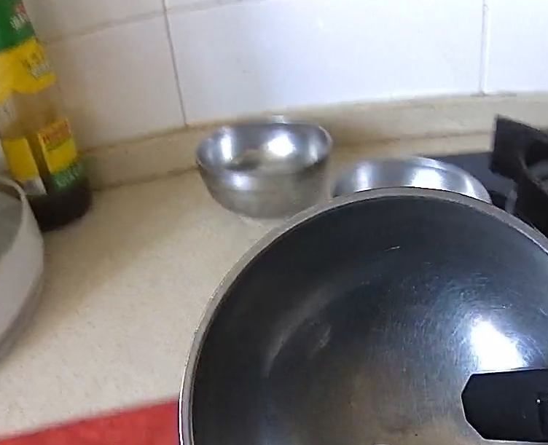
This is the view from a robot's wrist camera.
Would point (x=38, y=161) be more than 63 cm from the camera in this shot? Nope
